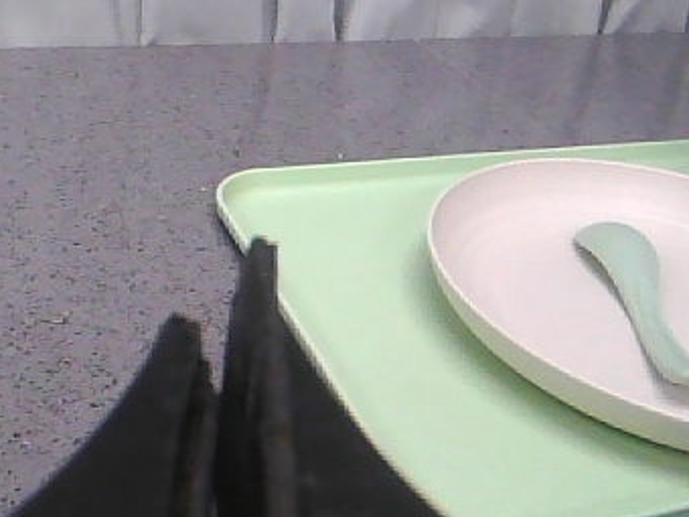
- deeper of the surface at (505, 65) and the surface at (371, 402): the surface at (505, 65)
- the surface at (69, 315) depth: 0.422 m
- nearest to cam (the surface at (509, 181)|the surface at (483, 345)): the surface at (483, 345)
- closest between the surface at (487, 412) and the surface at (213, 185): the surface at (487, 412)
